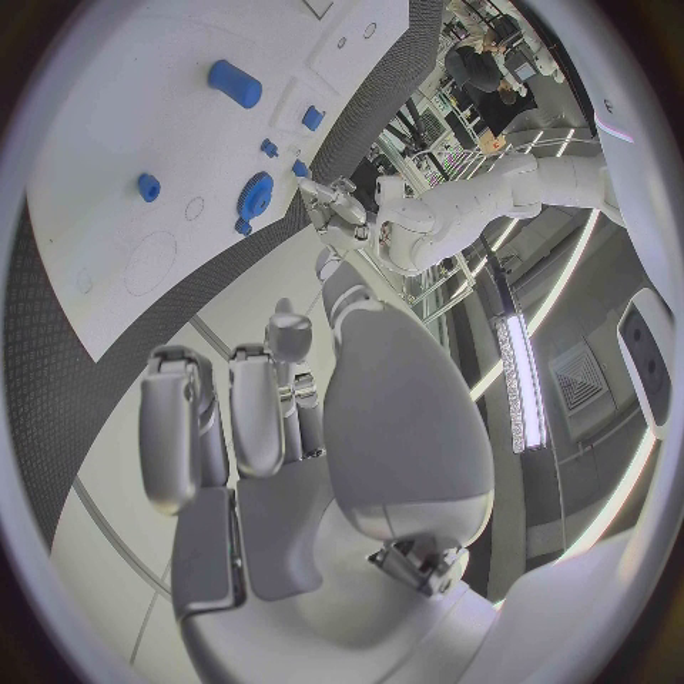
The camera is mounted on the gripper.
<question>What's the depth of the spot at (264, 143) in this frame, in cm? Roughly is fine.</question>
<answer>17</answer>
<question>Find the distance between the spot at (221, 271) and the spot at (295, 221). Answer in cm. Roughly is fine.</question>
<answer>29</answer>
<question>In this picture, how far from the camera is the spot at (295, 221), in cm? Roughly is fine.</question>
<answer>52</answer>
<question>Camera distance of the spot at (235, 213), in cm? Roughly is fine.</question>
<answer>23</answer>
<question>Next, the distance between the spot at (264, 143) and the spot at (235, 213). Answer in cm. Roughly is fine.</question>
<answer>9</answer>
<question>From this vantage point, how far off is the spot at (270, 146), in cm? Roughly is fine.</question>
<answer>18</answer>
